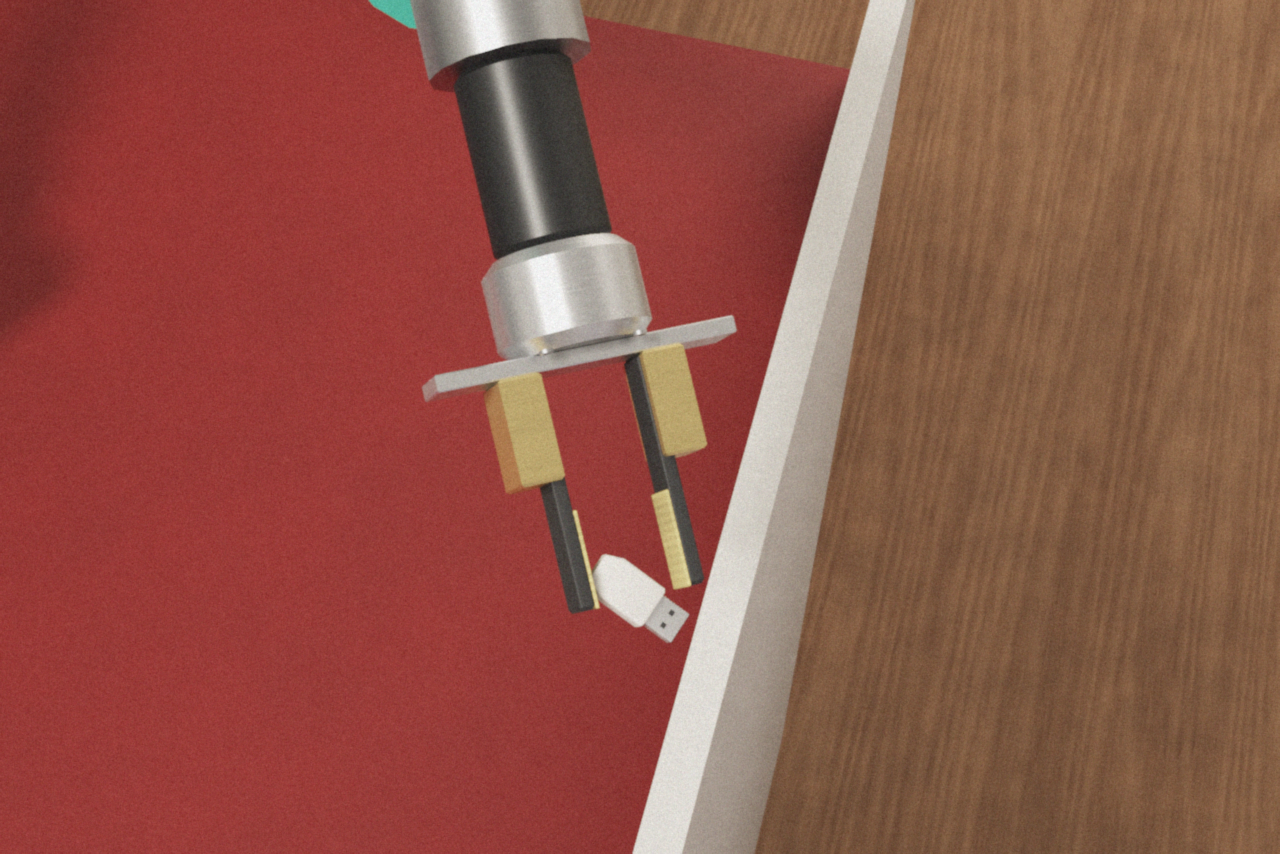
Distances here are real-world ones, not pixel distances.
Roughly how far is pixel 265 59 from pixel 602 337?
73.9cm

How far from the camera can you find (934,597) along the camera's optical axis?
2255 mm

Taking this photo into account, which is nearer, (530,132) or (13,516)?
(530,132)

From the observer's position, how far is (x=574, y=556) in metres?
0.75

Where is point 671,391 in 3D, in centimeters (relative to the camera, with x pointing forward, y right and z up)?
(76.1, 1.1, 1.2)

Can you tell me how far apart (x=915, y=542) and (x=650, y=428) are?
61.50 inches

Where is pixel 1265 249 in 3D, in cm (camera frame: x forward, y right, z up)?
(256.8, 73.2, 20.8)

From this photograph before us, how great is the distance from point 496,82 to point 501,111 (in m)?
0.01

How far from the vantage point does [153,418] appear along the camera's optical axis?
48.73 inches

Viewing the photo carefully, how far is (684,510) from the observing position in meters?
0.76

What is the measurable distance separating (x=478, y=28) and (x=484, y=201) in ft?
0.20

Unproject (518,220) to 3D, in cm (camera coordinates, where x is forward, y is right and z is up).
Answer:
(75.1, -4.2, 7.1)

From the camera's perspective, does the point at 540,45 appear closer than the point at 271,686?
Yes

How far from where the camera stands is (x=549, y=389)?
1.26m

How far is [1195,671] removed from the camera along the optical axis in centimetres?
221.3

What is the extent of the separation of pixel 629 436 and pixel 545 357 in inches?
19.43

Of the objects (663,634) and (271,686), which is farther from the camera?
(271,686)

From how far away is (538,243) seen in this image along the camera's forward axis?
0.75 metres

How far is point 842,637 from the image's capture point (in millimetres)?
2222

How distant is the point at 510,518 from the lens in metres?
1.21

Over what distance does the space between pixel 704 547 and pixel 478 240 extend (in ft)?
0.85
